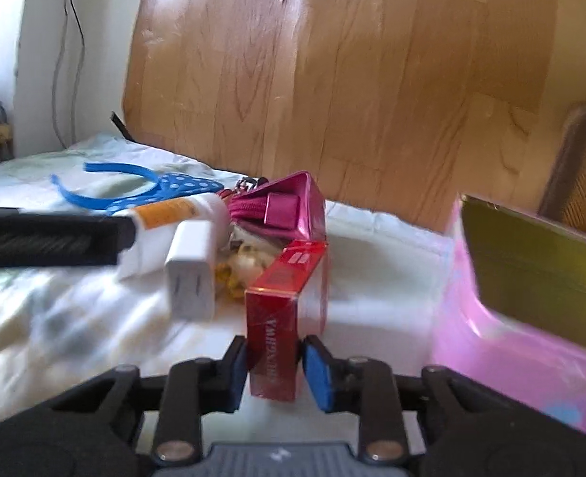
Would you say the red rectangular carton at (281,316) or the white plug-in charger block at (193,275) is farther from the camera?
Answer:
The white plug-in charger block, by depth.
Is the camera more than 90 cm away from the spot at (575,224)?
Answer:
no
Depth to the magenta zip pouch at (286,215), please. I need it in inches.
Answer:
Maybe 10.7 in.
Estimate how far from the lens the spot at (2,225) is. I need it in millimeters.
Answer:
Looks like 83 mm.
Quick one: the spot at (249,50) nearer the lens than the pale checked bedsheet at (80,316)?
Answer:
no
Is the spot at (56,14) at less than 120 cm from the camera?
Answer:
yes
